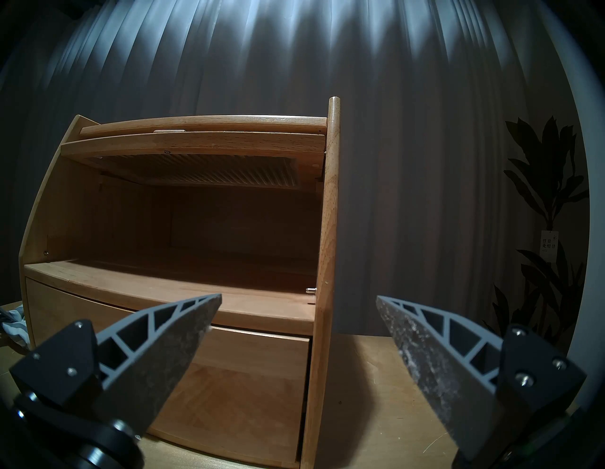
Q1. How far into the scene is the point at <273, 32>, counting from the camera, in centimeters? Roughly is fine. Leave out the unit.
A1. 112

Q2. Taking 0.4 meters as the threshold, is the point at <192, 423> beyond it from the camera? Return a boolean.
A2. False

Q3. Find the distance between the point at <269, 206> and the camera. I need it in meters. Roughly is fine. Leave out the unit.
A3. 0.54

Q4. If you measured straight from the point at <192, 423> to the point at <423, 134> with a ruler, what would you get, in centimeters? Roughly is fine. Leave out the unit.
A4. 127

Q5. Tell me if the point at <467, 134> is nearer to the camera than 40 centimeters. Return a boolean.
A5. False

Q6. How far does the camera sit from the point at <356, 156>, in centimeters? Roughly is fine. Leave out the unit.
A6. 106

